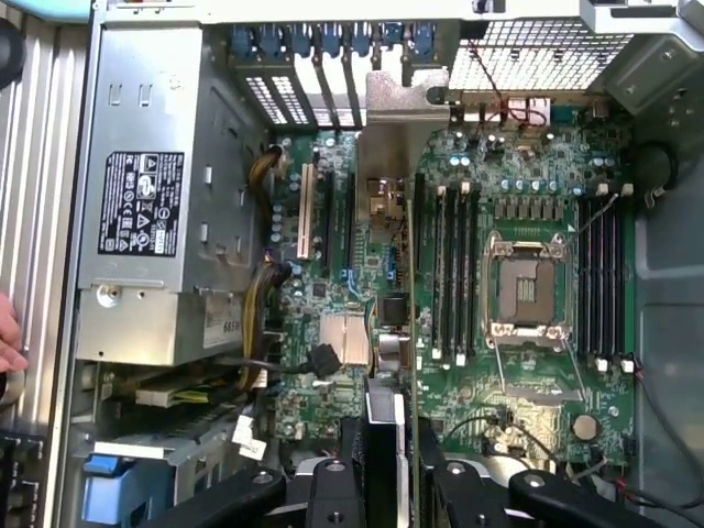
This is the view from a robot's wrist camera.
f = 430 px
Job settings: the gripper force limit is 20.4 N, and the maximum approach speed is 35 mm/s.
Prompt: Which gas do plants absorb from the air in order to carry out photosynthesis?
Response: Plants absorb carbon dioxide in order to carry out photosynthesis.

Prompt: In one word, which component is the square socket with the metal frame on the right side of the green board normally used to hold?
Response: Processor

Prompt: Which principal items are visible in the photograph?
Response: An open metal computer case, a green circuit board, a labelled metal box, several cables and a black gripper are visible.

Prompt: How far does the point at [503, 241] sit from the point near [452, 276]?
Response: 2.1 in.

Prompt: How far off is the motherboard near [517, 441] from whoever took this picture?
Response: 14.5 in.

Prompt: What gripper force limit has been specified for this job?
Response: The specified gripper force limit is 20.4 N.

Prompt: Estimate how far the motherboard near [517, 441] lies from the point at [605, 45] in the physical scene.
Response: 12.2 in.

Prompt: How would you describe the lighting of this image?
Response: Bright and fairly even.

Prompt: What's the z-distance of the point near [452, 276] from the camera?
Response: 15.1 in.

